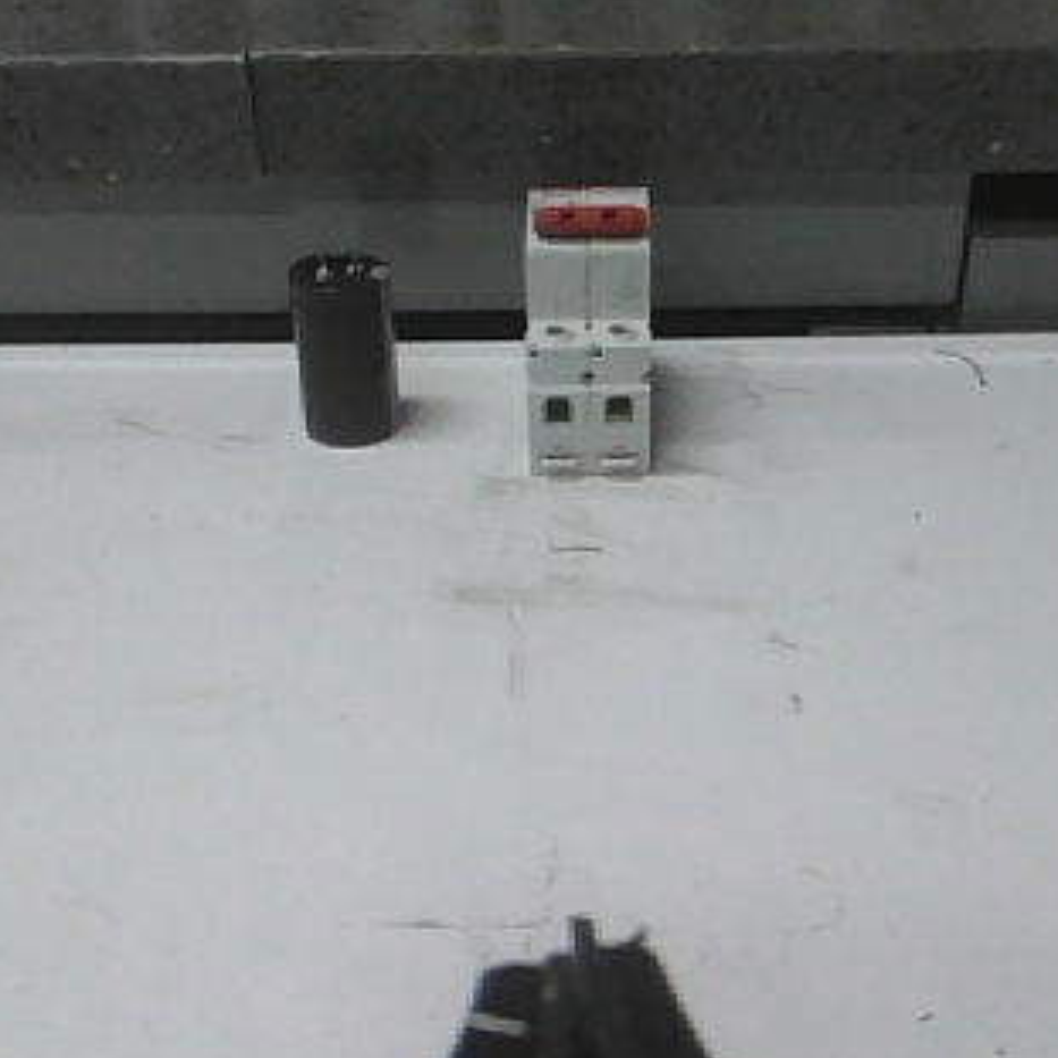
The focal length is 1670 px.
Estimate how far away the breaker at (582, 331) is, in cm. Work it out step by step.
Actual size ~ 3.3 cm
Edge pixels: (529, 331), (648, 331)
Apparent size = 648 - 529 = 119 px
Depth = focal length * actual size / apparent size = 1670 * 3.3 / 119 = 46.3 cm
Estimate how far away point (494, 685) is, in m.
0.41
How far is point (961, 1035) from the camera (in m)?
0.31
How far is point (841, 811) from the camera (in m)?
0.37
